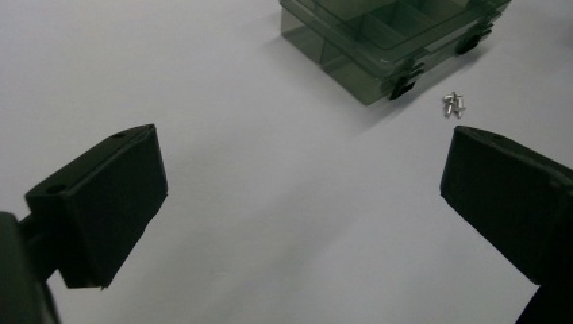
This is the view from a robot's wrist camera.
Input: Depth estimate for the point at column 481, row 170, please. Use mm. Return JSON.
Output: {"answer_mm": 77}
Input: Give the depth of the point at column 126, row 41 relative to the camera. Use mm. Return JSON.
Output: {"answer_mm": 274}
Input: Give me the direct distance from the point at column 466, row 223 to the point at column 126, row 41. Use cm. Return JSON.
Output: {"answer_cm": 32.6}
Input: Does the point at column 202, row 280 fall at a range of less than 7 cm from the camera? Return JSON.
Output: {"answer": false}
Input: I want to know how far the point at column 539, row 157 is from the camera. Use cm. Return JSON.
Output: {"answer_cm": 6.7}
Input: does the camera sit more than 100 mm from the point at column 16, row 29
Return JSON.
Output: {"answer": true}
